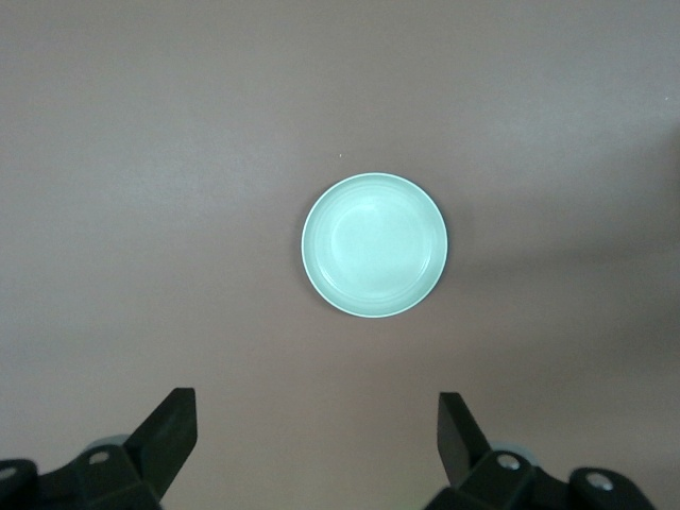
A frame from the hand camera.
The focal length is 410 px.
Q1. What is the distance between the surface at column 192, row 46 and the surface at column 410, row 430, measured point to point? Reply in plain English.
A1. About 58.1 cm.

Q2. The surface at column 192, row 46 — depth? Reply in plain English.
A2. 50.5 cm from the camera.

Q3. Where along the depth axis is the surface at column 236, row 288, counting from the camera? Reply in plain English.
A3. 55.3 cm from the camera.

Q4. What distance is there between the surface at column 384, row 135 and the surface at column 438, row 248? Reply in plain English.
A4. About 15.8 cm.

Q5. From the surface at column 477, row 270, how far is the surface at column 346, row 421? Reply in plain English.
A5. Looks like 27.6 cm.

